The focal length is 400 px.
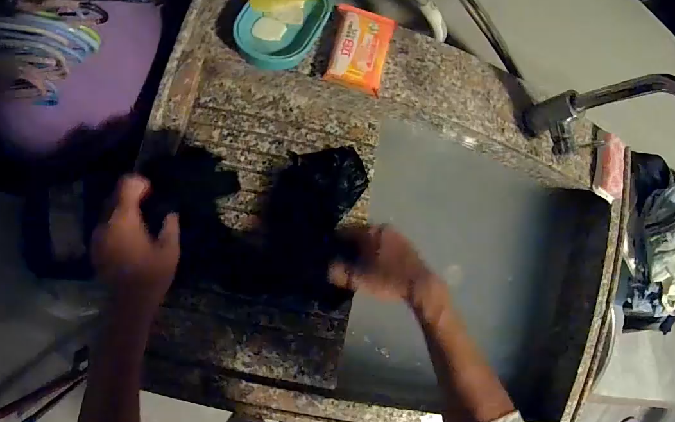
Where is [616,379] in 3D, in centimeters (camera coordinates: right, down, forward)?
(105.9, 54.3, 109.5)

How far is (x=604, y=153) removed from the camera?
61.4cm

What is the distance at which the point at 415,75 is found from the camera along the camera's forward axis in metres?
0.56

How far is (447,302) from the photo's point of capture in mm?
394

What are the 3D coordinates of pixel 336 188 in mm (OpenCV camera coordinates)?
(-2, -35, 604)

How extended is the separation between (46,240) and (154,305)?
36.5cm

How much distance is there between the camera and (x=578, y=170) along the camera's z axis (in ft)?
2.02

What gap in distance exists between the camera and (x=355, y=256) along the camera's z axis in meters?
0.46

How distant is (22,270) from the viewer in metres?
0.50

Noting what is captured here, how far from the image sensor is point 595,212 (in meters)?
0.72

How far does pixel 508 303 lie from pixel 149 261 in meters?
0.66

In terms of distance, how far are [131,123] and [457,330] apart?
521 mm

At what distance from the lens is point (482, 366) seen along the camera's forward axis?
0.37 meters

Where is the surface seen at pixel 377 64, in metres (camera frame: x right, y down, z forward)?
(0.058, -0.204, 0.521)

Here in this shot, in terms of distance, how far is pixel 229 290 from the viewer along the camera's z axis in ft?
1.73
